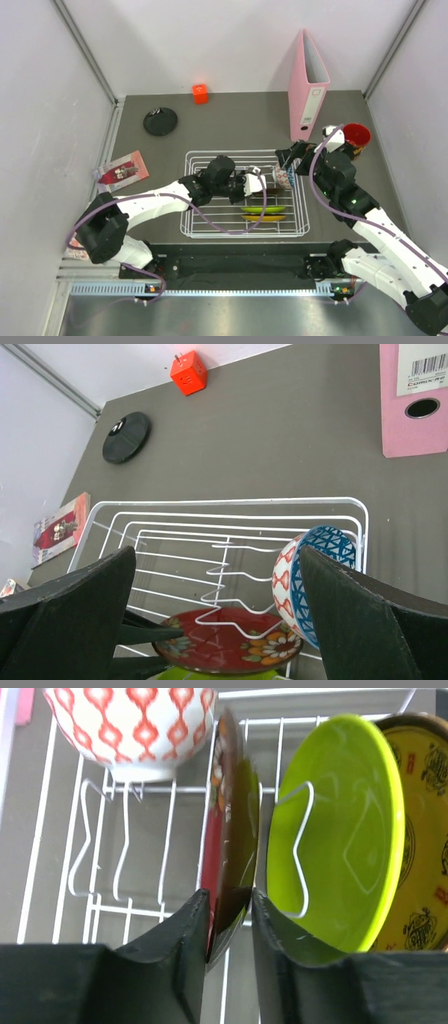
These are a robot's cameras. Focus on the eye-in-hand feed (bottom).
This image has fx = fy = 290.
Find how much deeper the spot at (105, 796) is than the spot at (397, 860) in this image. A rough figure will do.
~0.19m
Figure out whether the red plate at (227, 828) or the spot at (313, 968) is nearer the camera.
the spot at (313, 968)
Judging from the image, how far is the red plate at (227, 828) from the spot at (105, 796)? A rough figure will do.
~0.21m
